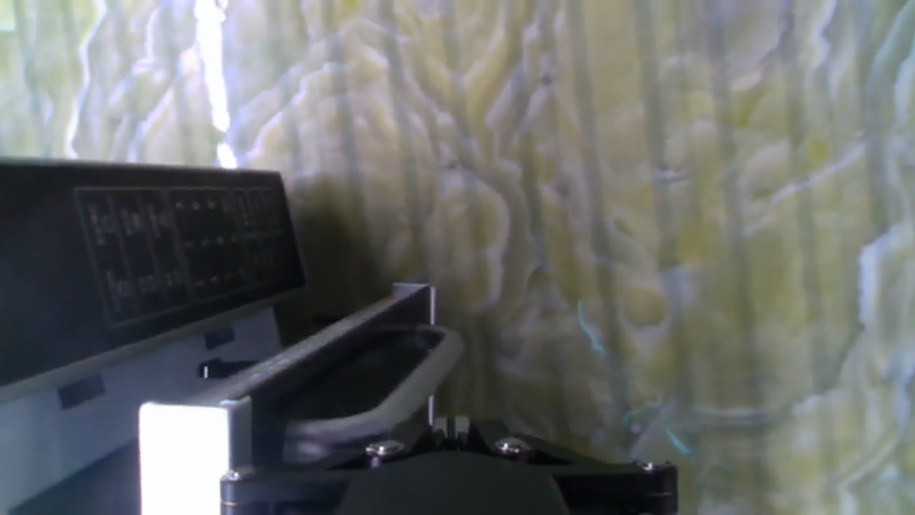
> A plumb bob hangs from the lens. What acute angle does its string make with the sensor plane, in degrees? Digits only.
77
